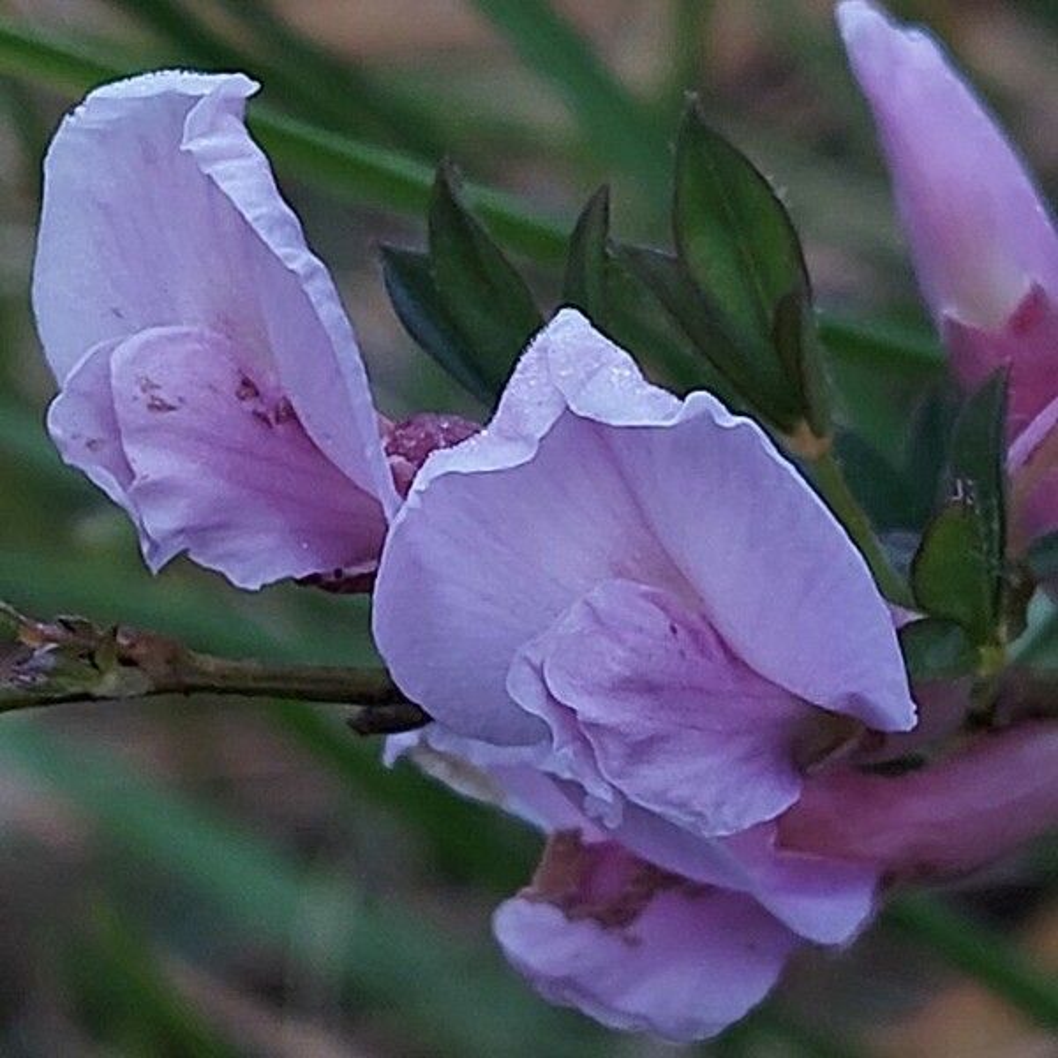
The estimated depth of the green leaf at (732, 233) from the camera is 12.5 centimeters.
The distance of the point at (224, 503) from the green leaf at (732, 233) is about 1.8 centimeters.
The green stem at (859, 528) has a depth from the camera of 12.5 centimeters.
The purple-tinged petal at (623, 522) lies at roughly 11.5 centimeters from the camera.
The range from the camera to the point at (995, 478) is 12.3 centimeters.
From the lens, the point at (448, 767) is about 13.4 centimeters away.
